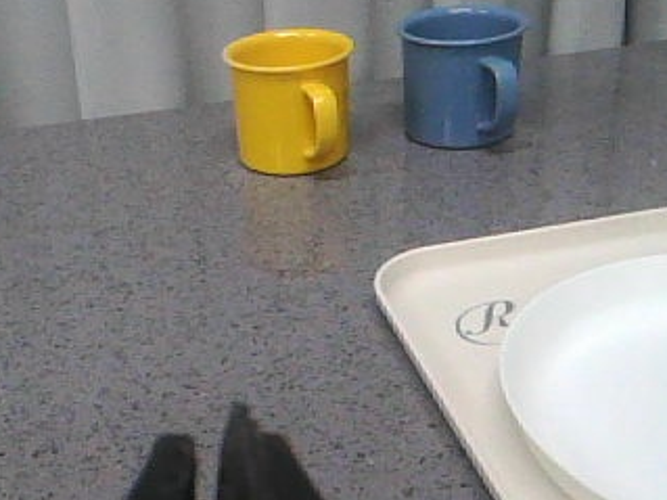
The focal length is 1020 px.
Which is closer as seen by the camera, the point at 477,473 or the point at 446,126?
the point at 477,473

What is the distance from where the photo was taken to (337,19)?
2.401ft

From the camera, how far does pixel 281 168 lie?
60.8 cm

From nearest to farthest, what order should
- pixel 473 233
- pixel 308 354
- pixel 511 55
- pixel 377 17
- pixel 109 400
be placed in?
pixel 109 400, pixel 308 354, pixel 473 233, pixel 511 55, pixel 377 17

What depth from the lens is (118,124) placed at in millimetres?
705

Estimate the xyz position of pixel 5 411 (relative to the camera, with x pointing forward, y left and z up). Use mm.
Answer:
(404, 133, -65)

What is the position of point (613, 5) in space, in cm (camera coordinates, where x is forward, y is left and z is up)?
(77.7, -20.1, 17.7)

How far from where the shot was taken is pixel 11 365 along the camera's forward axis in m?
0.43

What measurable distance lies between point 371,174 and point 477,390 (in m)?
0.22

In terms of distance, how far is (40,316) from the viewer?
0.47m

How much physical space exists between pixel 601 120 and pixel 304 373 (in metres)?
0.33

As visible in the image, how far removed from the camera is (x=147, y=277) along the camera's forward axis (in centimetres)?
50.2

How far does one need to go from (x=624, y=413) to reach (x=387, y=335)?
0.10 m

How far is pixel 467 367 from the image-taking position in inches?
16.58

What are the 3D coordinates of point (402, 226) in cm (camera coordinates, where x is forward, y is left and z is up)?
(54.1, -3.6, 1.2)

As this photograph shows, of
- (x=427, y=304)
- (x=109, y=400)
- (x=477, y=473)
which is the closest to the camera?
(x=477, y=473)

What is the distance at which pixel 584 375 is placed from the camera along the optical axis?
411mm

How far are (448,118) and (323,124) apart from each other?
8.6cm

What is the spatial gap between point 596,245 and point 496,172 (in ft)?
0.35

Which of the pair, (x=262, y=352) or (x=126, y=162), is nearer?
(x=262, y=352)

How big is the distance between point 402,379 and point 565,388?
0.203 ft

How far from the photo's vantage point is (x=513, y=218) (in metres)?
0.55
